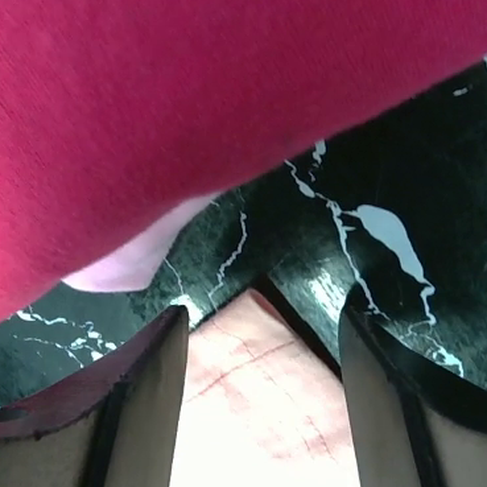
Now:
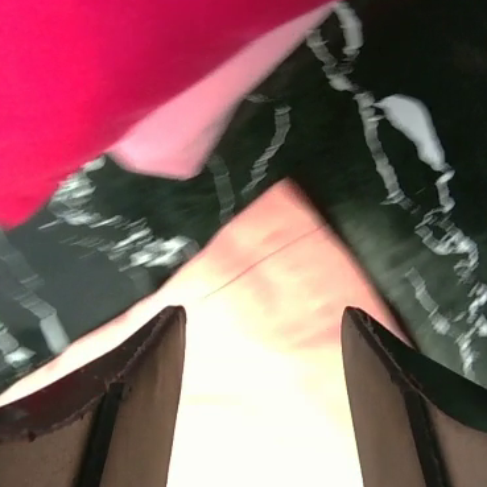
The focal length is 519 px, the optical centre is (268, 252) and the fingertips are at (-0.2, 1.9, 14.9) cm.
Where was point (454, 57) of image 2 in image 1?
[433, 167]
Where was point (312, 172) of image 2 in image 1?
[278, 283]
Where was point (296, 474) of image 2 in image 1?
out of view
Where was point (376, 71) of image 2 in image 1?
[346, 180]
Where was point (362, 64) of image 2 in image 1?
[329, 172]
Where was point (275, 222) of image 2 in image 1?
[243, 332]
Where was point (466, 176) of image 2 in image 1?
[452, 289]
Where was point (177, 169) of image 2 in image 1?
[130, 285]
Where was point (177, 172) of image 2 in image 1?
[130, 287]
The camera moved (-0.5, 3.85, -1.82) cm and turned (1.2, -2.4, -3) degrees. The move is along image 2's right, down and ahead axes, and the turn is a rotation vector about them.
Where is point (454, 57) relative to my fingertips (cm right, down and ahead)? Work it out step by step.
In image 1: (433, 167)
Lens distortion: small
Corrected for the turn = (433, 167) rotated by (-1.2, 2.4, 3) degrees = (461, 186)
Parallax in y = 186 - 57 = 129 px
Pixels from centre = 186 - 252 = -66 px
Depth = (focal length * move down - pixels from centre * move ahead) / parallax = (519 * 3.85 - (-66) * (-1.82)) / 129 = (1998.15 - 120.12) / 129 = 1878.03 / 129 = 14.6 cm
Right of the camera = (x - centre x) * depth / focal length = (454 - 268) * 14.6 / 519 = 5.2 cm
Down from the camera = (y - centre y) * depth / focal length = (57 - 252) * 14.6 / 519 = -5.5 cm
Offset = (right, down, depth) - fingertips = (5.2, -5.5, 14.6) - (-0.2, 1.9, 14.9) = (5.4, -7.4, -0.3) cm
Would closing now pinch that exact spot? no
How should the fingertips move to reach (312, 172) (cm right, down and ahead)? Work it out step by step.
In image 1: (278, 283)
Lens distortion: small
Corrected for the turn = (278, 283) rotated by (-1.2, 2.4, 3) degrees = (298, 295)
Parallax in y = 295 - 172 = 123 px
Pixels from centre = 295 - 252 = 43 px
Depth = (focal length * move down - pixels from centre * move ahead) / parallax = (519 * 3.85 - 43 * (-1.82)) / 123 = (1998.15 - (-78.26)) / 123 = 2076.41 / 123 = 16.9 cm
Right of the camera = (x - centre x) * depth / focal length = (312 - 268) * 16.9 / 519 = 1.4 cm
Down from the camera = (y - centre y) * depth / focal length = (172 - 252) * 16.9 / 519 = -2.6 cm
Offset = (right, down, depth) - fingertips = (1.4, -2.6, 16.9) - (-0.2, 1.9, 14.9) = (1.6, -4.5, 2.0) cm
Would closing now pinch that exact spot? no
